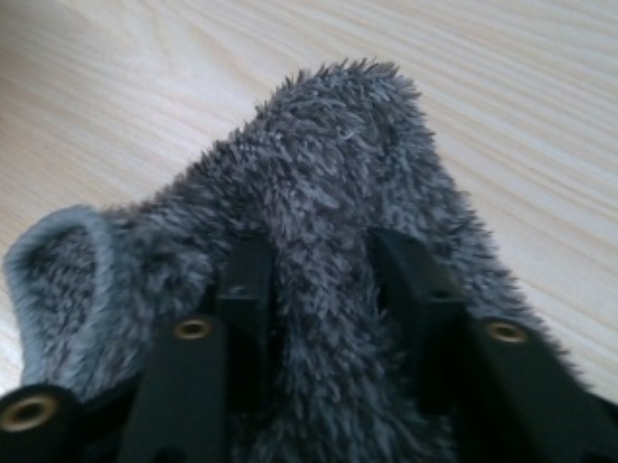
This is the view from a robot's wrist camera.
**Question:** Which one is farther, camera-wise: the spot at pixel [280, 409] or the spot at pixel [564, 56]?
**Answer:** the spot at pixel [564, 56]

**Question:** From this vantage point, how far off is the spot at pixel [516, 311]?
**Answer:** around 9.9 centimeters

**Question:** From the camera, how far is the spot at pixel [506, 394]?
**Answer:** around 5.4 centimeters

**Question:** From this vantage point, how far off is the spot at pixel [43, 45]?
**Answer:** around 14.4 centimeters

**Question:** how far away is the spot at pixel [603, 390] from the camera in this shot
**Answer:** around 11.6 centimeters

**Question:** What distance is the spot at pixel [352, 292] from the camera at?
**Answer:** around 8.4 centimeters

